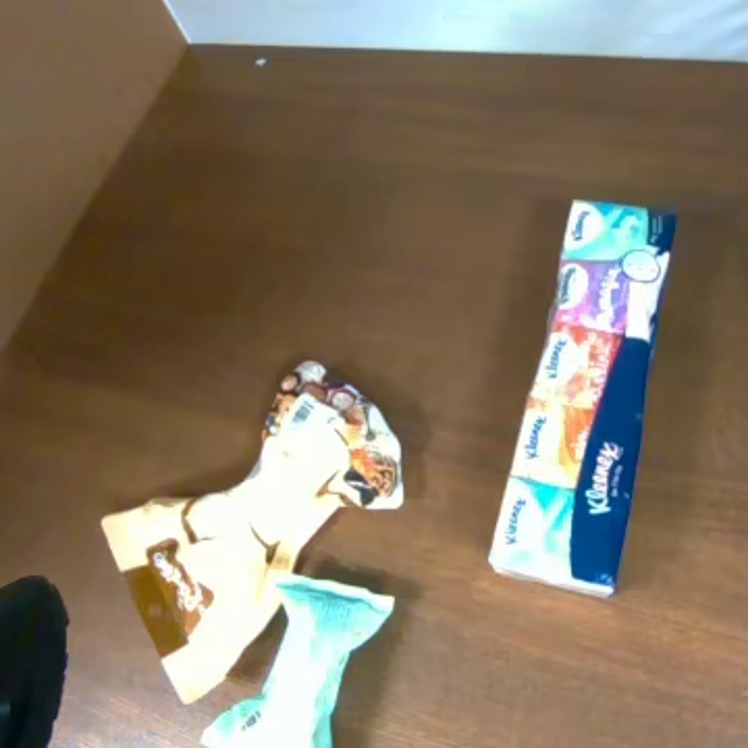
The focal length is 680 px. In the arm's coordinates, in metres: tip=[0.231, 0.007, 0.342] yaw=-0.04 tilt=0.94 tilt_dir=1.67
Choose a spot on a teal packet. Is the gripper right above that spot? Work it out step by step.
Teal packet: pixel (339, 613)
Where the gripper would land: (555, 696)
Error right in the picture ≈ -0.128 m
Error up in the picture ≈ 0.045 m
Picture right, in the arm's axes = (cos(yaw), sin(yaw)) = (cos(-0.04), sin(-0.04)) = (0.999, -0.040)
Picture up, in the arm's axes = (-sin(yaw), cos(yaw)) = (0.040, 0.999)
Move = error right * picture right + error up * picture up = -0.128 * (0.999, -0.040) + 0.045 * (0.040, 0.999) = (-0.126, 0.050) m
New position = tip + move = (0.231, 0.007) + (-0.126, 0.050) = (0.105, 0.057) m
Length of the move = sqrt((-0.126)^2 + 0.050^2) = 0.136 m
Lined up (within 0.02 m)? 0.136 >= 0.02, so no
